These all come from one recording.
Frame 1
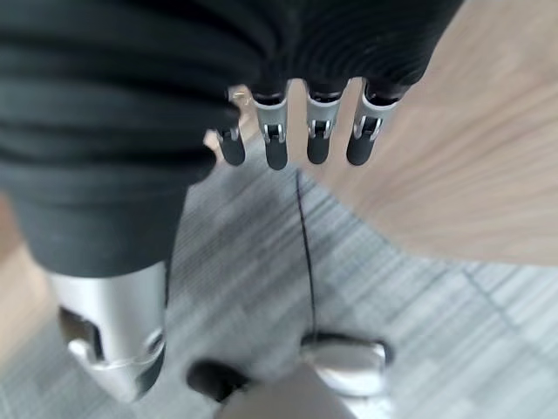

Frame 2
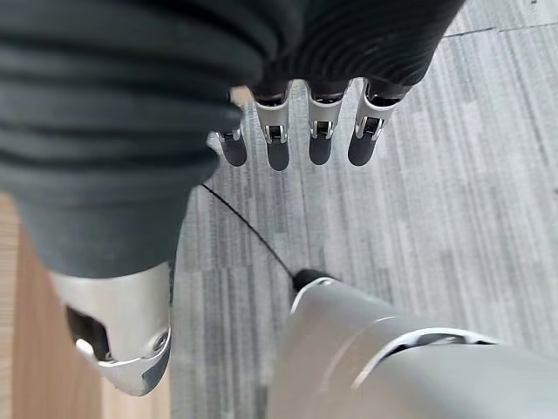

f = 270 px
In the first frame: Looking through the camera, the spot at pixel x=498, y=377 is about 21in away.
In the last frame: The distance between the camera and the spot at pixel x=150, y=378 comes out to 4in.
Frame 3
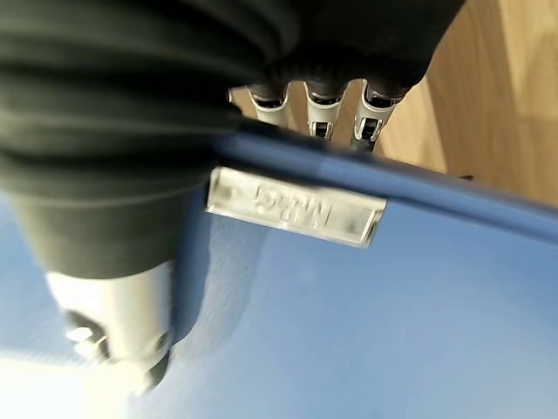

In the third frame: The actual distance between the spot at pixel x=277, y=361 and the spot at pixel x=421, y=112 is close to 15in.
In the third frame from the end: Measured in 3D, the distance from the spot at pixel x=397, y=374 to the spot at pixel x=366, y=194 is 14in.
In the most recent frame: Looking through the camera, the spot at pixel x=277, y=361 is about 5in away.
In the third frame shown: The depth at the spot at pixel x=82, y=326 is 3in.
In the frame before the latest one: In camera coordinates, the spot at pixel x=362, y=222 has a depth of 23in.
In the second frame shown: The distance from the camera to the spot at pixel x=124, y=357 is 3in.
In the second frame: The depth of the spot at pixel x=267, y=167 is 25in.
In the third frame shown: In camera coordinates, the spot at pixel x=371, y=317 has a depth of 4in.
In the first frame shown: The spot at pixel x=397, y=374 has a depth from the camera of 21in.
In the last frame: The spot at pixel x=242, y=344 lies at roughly 4in from the camera.
